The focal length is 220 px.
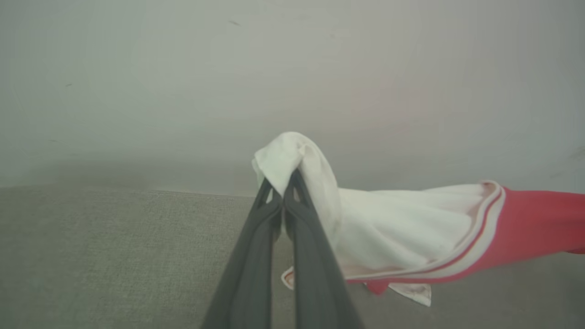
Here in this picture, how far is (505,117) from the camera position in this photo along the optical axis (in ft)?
1.183

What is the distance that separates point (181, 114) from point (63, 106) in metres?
0.178

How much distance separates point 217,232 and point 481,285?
1.058ft

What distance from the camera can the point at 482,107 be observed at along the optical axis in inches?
13.74

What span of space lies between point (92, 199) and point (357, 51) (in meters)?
0.356

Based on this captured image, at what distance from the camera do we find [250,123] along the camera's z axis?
0.379 m

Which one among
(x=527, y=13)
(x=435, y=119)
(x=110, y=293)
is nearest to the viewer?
(x=110, y=293)

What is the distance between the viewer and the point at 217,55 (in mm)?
309

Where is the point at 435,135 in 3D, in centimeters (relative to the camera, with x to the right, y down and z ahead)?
(25.1, -3.5, 38.7)

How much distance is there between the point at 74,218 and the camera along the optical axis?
205 millimetres

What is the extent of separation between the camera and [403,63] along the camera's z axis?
1.010 feet

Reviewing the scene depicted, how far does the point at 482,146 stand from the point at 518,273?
214 millimetres

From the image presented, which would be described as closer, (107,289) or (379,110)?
(107,289)

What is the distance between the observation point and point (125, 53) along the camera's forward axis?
30.3cm

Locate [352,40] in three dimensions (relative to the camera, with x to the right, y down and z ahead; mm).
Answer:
(80, -150, 291)

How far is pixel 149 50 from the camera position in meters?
0.304

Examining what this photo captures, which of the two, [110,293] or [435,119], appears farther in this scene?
[435,119]

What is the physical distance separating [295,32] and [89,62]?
0.953 feet

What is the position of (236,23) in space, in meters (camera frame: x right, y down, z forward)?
(-0.070, -0.167, 0.281)

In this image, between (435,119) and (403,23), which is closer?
(403,23)

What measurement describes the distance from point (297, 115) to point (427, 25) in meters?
0.209

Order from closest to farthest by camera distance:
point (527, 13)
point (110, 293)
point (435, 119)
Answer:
1. point (110, 293)
2. point (527, 13)
3. point (435, 119)

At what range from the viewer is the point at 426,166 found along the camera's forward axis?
1.430ft
